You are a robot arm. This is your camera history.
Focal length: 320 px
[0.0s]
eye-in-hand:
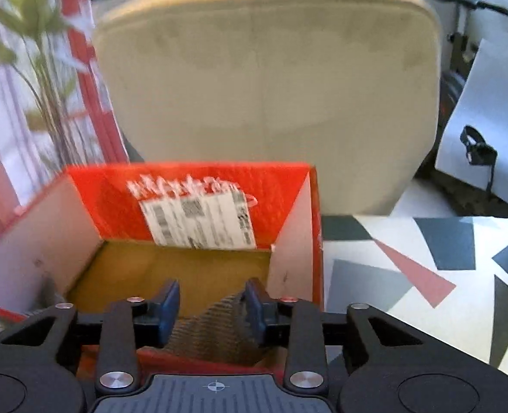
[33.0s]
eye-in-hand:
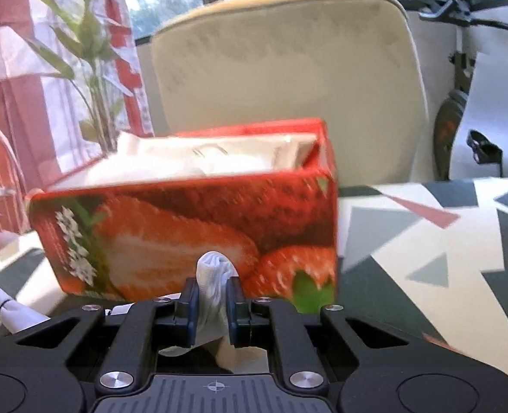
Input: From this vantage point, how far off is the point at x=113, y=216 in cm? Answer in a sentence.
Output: I'd estimate 26.2 cm.
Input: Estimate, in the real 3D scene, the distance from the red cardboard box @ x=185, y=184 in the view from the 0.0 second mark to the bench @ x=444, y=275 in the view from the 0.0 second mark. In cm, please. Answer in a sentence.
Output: It's about 33.8 cm.
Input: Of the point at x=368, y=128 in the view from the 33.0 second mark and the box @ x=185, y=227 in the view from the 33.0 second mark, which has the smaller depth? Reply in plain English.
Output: Looks like the box @ x=185, y=227 in the view from the 33.0 second mark.
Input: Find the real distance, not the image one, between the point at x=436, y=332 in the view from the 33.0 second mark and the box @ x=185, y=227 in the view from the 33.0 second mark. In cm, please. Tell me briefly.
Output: About 22.5 cm apart.
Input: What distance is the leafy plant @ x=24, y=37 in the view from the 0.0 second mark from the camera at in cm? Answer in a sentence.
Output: I'd say 48.0 cm.
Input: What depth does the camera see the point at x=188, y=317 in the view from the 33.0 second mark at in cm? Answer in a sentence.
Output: Its depth is about 9.5 cm.
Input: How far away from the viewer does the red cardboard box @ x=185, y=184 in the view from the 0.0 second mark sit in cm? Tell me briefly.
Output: About 35.4 cm from the camera.
